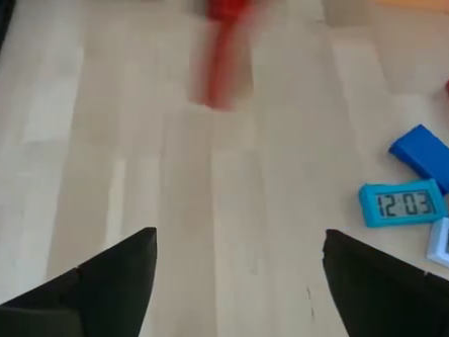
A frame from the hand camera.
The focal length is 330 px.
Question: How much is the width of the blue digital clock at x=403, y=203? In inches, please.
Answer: 1.3in

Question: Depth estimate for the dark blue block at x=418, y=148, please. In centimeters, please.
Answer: 29.2cm

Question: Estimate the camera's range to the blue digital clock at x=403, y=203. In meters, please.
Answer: 0.274m

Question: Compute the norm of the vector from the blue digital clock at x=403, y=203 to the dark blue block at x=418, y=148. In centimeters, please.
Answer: 5.7cm

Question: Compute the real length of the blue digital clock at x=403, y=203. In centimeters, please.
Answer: 6.6cm

